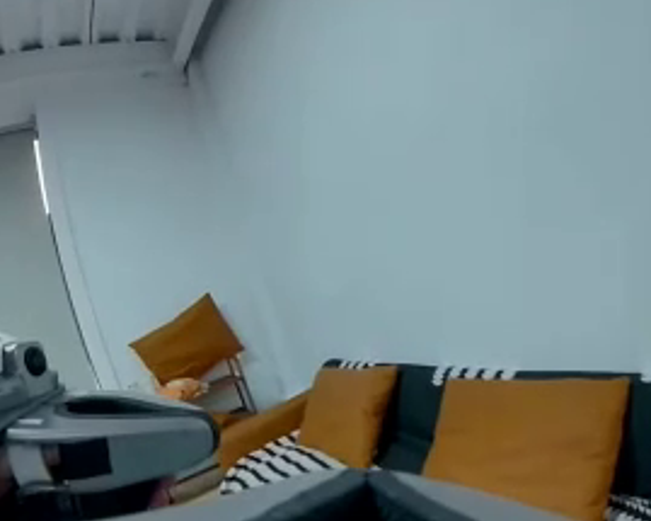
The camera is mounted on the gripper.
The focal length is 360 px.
Looking through the camera, pixel x=100, y=144 is about 2.03 meters away.
Between pixel x=78, y=136 and pixel x=335, y=384, the one that lies farther from the camera is pixel x=78, y=136.
The photo places pixel x=243, y=93 at a depth of 1.90 meters.
Between pixel x=100, y=144 and pixel x=335, y=384, the distance is 1.92 meters.
From where the picture was taken, pixel x=289, y=335 is about 2.05 meters away.
The camera's distance to pixel x=214, y=376 comes out to 2.07 meters.
Seen from the camera, pixel x=269, y=323 lies at a depth of 2.22 meters.
A straight line from pixel x=269, y=323 to pixel x=214, y=376 would be 0.46 meters long.
